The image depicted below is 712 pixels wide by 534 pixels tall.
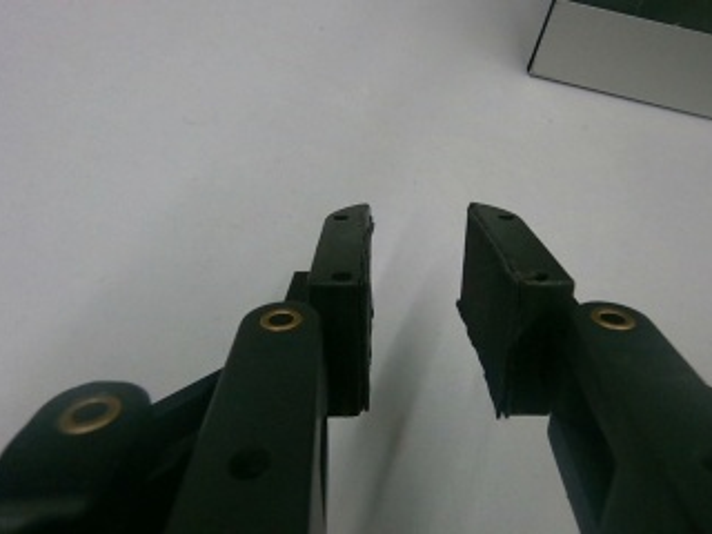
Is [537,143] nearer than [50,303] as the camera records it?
No

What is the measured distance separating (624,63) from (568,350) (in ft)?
0.54

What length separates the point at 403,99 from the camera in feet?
0.62

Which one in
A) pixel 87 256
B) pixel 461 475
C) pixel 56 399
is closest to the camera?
pixel 56 399

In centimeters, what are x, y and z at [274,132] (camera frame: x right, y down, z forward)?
(-2.9, -4.8, 17.6)

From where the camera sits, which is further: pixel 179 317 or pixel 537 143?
pixel 537 143

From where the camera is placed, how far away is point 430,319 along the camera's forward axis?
0.454 feet

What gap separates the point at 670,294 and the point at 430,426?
91 millimetres

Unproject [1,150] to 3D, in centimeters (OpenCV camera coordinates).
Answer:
(-11.6, -3.8, 16.5)

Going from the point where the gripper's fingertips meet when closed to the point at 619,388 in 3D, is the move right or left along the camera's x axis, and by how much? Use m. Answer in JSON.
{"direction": "right", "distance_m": 0.022}

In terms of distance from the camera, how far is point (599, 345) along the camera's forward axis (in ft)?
0.22

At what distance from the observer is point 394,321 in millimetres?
138

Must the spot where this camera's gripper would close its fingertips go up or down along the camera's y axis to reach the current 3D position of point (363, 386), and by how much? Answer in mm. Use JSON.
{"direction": "down", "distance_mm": 26}

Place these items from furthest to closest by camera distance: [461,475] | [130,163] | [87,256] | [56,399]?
[130,163] → [87,256] → [461,475] → [56,399]

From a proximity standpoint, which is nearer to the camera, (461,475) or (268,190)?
(461,475)

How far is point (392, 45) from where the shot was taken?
21.0 cm

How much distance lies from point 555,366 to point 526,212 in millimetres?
95

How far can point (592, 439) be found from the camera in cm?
6.5

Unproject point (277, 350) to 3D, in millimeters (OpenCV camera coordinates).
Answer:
(-11, 12, 71)

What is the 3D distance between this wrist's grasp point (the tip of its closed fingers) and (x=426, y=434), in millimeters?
49

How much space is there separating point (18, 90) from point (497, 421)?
0.20 m

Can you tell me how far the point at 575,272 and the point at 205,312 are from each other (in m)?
0.11

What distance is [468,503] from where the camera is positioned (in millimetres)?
112

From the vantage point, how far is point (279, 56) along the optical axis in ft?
0.66

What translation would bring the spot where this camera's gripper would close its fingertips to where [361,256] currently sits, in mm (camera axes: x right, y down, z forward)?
(-11, 3, -18)

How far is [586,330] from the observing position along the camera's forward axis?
71 mm

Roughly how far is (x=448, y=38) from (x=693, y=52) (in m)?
0.10
